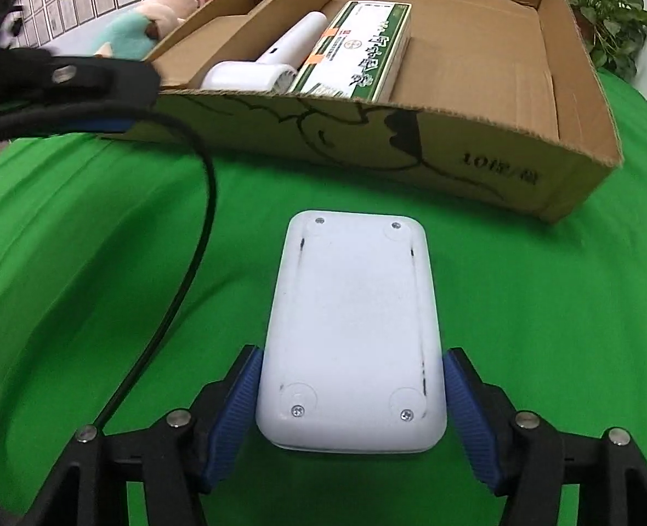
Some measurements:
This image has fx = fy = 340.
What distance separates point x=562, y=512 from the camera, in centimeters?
The camera is 8.9 cm from point x=562, y=512.
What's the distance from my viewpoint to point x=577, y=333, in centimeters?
13.9 cm, roughly.
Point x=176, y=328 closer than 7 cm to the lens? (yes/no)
No.
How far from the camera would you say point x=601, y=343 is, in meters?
That's 0.134 m.
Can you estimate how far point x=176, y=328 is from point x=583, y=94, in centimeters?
My estimate is 30.4 cm.
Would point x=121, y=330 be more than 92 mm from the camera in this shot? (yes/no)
Yes.
